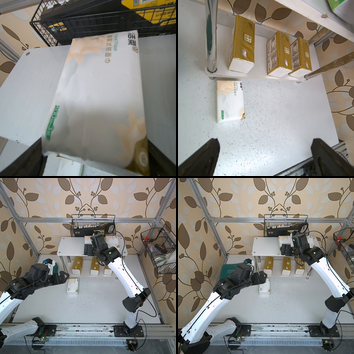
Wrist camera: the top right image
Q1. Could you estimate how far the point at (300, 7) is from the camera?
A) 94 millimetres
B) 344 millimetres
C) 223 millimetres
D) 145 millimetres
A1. D

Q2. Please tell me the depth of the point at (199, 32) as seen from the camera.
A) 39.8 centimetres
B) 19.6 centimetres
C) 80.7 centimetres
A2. A

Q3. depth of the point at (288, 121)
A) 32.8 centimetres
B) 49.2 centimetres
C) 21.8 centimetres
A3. B

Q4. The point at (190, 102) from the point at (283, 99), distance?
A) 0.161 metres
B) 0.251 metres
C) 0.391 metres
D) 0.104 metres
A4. C

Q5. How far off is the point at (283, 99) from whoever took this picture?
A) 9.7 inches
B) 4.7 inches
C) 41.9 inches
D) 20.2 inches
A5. D

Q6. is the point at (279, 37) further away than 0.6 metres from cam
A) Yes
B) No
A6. B

